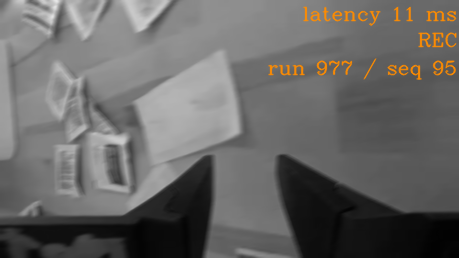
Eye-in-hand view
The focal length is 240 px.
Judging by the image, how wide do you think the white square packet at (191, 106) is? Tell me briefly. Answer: 52 mm, roughly.
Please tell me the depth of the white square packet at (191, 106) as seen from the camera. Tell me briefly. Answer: The camera is 149 mm from the white square packet at (191, 106).
